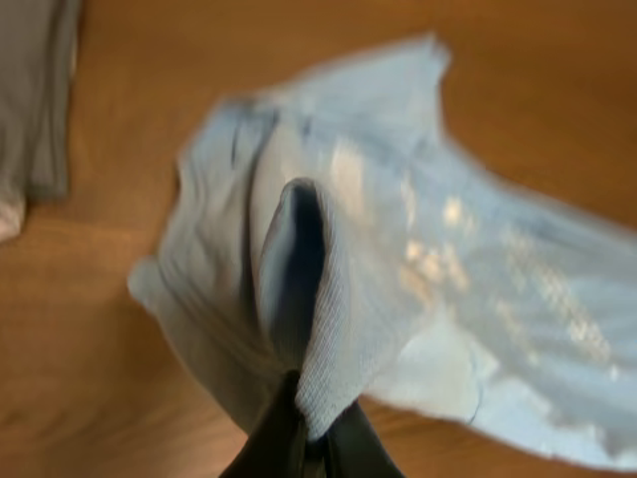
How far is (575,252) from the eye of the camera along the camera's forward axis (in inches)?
20.24

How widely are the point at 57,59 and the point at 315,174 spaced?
24.1 cm

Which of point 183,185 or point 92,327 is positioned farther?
point 183,185

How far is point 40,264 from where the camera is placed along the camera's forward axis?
37.1 centimetres

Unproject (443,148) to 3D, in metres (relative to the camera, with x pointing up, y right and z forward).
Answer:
(0.104, 0.144, 0.496)

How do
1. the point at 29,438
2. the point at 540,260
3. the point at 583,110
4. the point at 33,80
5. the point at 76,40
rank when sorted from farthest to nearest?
1. the point at 583,110
2. the point at 540,260
3. the point at 76,40
4. the point at 29,438
5. the point at 33,80

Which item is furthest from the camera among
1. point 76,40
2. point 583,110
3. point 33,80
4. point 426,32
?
point 583,110

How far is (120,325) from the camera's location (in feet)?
1.258

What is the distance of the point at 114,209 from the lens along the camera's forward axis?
0.395m

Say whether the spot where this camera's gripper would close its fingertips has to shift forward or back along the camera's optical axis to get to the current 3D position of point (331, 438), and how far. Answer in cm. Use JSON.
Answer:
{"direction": "back", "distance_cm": 3.0}

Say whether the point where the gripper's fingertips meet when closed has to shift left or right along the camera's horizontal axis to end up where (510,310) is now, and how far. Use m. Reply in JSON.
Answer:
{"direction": "right", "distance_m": 0.207}

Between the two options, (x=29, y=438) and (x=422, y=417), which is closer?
(x=29, y=438)

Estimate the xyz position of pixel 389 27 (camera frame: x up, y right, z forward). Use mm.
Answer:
(252, 84, 511)

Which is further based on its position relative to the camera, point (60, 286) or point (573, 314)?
point (573, 314)

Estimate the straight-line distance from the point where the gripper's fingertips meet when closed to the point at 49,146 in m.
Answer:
0.343

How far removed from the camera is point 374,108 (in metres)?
0.479

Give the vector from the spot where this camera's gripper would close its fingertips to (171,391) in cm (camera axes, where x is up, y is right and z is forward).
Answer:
(-10.4, -13.2, 29.3)

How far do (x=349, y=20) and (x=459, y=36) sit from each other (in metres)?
0.148

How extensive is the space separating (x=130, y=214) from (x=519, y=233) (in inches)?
16.48

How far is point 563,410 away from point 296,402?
49.5 cm

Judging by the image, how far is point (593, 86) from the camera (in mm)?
597

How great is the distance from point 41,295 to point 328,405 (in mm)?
380

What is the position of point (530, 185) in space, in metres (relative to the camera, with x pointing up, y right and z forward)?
(0.067, 0.266, 0.540)

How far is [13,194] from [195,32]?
235mm

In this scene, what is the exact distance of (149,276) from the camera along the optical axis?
0.389 meters

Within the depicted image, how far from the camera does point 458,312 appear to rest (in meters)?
0.448

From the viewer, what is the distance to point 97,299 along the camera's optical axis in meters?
0.381
